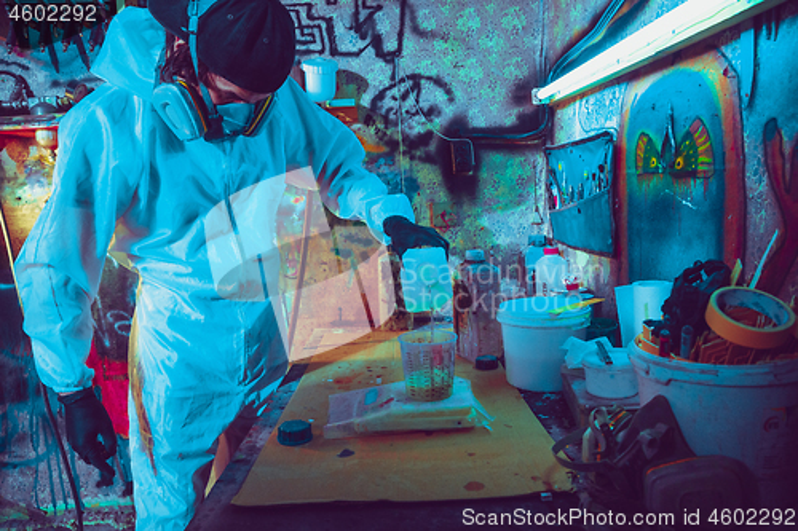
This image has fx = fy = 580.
Work out how far the plywood board is from the camera's viewpoint. Answer in meters. A rough figure will do. Answer: 1.1 metres
Depth reading at the plastic bottle seen at (478, 306), in meters? A rough figure will do. Answer: 1.6 metres
From where this photo was taken, how far away is pixel (789, 56), in meters? A rough figure will do. Answer: 1.0 metres
When you look at this photo, can you tell me which of the two, the white plastic bucket seen at (538, 338) or the black glove seen at (90, 431), is positioned farther away from the camera that took it? Answer: the white plastic bucket
ok so the white hazmat coverall and pixel (500, 158), which one is further away from the camera in this shot Answer: pixel (500, 158)
Find the depth of pixel (339, 291). Answer in meters. A rough figure will do. Answer: 2.3 metres
Measure pixel (500, 158) to the plastic bottle seen at (478, 306), straight line. Answer in meters. A rough figure will do. Answer: 0.9 metres
